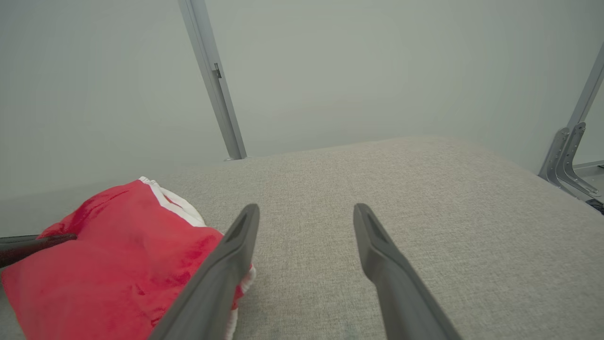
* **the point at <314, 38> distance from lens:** 21.6 inches
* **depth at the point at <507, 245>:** 7.3 inches
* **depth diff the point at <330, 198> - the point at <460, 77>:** -13.1 inches
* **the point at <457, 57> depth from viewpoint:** 22.4 inches
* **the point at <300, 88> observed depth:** 24.0 inches
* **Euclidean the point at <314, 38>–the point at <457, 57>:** 14.3 inches
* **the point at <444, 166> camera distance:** 11.9 inches
